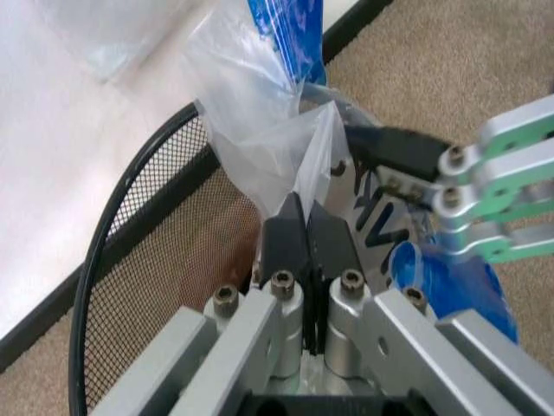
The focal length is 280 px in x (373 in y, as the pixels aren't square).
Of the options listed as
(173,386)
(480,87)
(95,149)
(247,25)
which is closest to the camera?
(173,386)

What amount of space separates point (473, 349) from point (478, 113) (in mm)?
474

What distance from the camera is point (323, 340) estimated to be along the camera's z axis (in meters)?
0.100

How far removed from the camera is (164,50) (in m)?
0.333

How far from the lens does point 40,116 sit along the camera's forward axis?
29.8cm

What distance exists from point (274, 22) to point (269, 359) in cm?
13.8

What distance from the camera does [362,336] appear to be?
8.5 cm

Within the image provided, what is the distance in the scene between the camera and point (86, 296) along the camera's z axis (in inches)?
7.65

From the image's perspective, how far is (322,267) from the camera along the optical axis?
10.0cm

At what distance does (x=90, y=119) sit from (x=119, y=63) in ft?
0.240

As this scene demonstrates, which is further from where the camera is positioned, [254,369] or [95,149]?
[95,149]

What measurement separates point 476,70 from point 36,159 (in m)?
0.628

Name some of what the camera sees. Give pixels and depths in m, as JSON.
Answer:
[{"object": "trash bin", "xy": [147, 260], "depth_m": 0.499}]

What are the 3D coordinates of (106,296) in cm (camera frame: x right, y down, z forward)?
(-30.2, 11.7, 49.9)

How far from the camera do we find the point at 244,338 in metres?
0.069

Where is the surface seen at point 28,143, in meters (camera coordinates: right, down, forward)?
(-0.272, -0.054, 0.308)

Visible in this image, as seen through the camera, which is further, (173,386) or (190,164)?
(190,164)

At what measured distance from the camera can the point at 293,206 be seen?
130 millimetres
